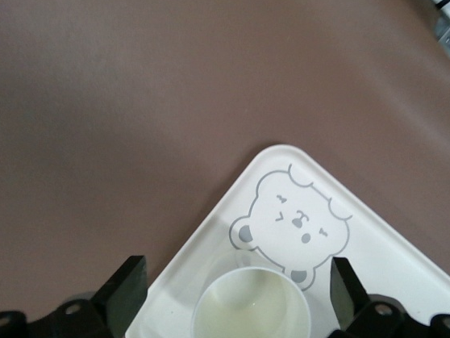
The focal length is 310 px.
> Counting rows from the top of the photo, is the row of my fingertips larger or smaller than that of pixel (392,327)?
smaller
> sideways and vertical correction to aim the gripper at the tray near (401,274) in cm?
right: 14.9 and down: 6.5
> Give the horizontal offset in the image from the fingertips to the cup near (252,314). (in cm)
right: 0.5
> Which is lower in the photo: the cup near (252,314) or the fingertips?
the cup near (252,314)
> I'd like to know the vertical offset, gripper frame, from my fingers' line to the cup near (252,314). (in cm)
down: 8.3
